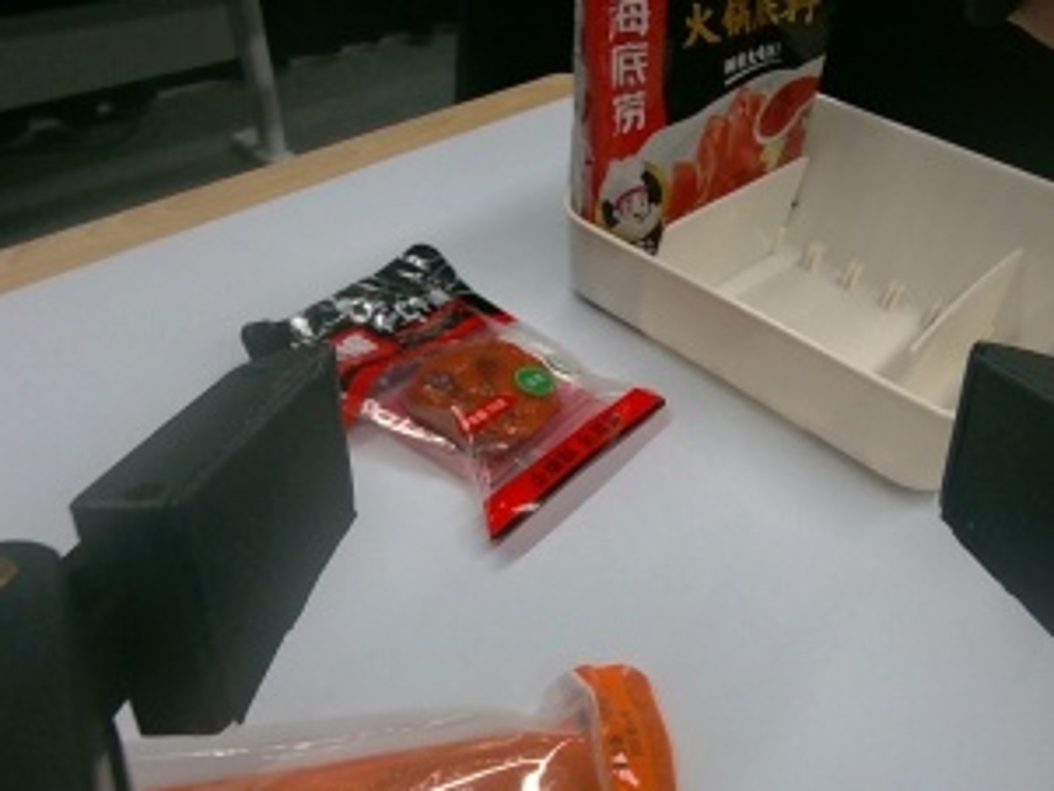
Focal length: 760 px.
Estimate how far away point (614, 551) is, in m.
0.28
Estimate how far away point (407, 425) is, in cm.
30.7
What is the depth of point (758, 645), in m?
0.26
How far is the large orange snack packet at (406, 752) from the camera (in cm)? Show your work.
Physical span ≈ 13.3 cm
Edge pixels: (208, 752), (667, 752)
Span in pixels = 667 − 208 = 459 px
Depth = focal length × physical span / span in pixels = 760 × 13.3 / 459 = 22.0 cm
